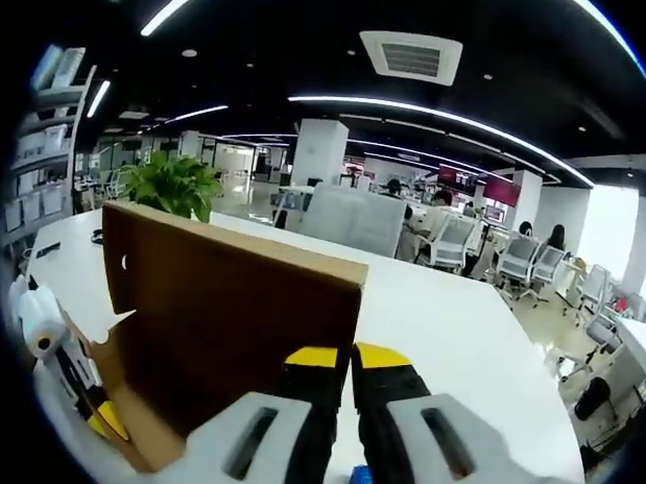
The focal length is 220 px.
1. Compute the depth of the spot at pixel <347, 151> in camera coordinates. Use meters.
Around 5.21 meters.
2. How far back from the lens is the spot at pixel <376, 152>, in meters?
Around 5.05 meters.
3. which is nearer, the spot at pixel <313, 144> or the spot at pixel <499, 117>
The spot at pixel <499, 117>.
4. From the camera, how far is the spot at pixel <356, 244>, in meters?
Around 0.98 meters.
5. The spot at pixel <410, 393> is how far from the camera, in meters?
Around 0.06 meters.
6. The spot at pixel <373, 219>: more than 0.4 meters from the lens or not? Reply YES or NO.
YES.
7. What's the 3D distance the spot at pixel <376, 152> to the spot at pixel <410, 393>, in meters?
Around 5.64 meters.
